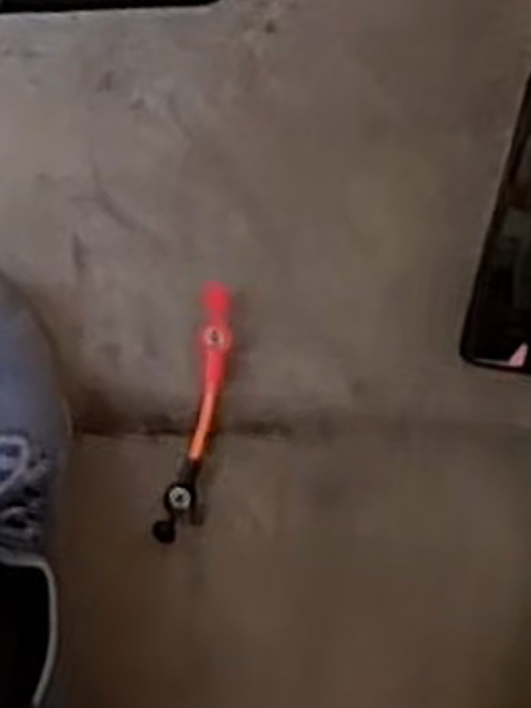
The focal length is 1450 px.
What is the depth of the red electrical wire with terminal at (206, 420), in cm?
80.5
